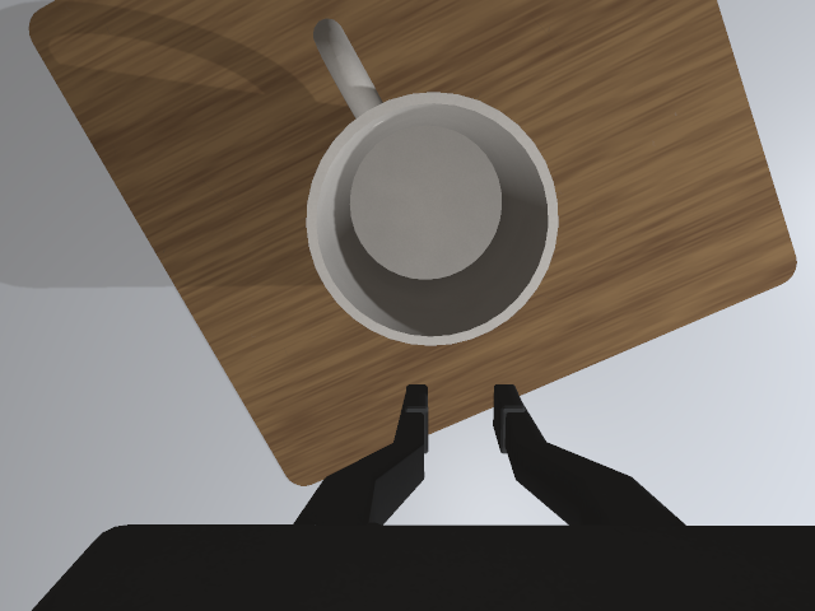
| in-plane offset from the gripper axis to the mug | 0.8 cm to the left and 4.5 cm up |
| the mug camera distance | 25.4 cm |
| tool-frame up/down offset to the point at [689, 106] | 9.0 cm up |
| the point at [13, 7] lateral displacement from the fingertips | 18.5 cm to the left |
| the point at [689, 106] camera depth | 24.6 cm |
